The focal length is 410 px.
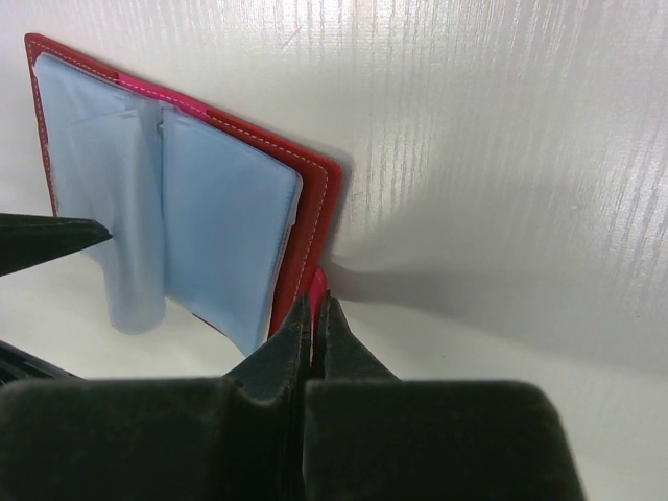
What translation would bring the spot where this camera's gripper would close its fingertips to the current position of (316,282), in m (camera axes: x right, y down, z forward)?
(-0.002, -0.008, 0.010)

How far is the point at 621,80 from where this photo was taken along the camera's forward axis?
0.099 meters

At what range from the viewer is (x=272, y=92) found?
14.0 centimetres

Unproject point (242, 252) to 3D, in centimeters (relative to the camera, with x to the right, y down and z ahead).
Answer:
(-3.8, 0.0, 16.3)

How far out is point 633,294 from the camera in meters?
0.119

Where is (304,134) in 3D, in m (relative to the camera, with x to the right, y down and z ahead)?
(-0.011, -0.041, 0.142)

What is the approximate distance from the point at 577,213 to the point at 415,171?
4.8 centimetres

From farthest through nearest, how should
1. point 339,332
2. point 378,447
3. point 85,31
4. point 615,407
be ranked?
point 85,31, point 615,407, point 339,332, point 378,447

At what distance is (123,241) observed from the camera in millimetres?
180

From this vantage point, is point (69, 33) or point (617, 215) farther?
point (69, 33)

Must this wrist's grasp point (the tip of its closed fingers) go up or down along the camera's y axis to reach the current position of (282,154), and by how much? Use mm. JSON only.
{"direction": "up", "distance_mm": 54}

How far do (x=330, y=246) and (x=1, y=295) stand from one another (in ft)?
0.994

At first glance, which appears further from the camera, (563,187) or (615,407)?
(615,407)

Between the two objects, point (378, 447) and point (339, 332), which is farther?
point (339, 332)

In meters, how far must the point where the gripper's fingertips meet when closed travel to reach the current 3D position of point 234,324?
0.053

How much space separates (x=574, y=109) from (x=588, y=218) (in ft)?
0.101

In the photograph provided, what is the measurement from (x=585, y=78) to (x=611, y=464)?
0.443ft

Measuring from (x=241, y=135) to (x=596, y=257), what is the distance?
0.402 ft

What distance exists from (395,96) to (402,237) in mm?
47

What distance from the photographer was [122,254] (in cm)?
18.3

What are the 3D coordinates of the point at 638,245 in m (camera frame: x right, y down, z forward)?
(0.084, -0.002, 0.113)

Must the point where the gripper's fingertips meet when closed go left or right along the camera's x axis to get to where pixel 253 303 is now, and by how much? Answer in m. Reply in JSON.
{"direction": "left", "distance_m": 0.029}

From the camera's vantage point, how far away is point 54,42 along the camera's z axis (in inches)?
6.80

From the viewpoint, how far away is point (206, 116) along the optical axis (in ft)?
0.499

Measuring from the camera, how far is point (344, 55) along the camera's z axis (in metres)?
0.125

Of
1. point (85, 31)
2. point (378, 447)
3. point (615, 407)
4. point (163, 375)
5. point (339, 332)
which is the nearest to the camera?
point (378, 447)

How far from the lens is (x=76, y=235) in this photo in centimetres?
16.7
